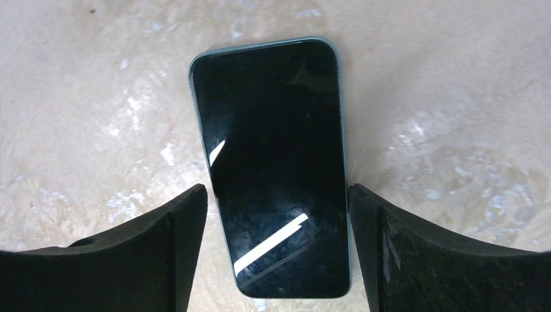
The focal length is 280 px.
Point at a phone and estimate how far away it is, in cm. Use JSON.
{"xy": [266, 93], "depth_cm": 13.4}
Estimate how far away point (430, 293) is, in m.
0.069
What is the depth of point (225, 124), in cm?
14.2
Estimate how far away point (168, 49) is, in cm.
13.9
